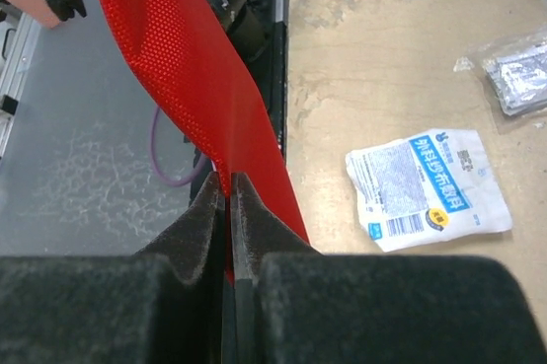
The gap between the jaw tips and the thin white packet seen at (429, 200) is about 26.5 centimetres.
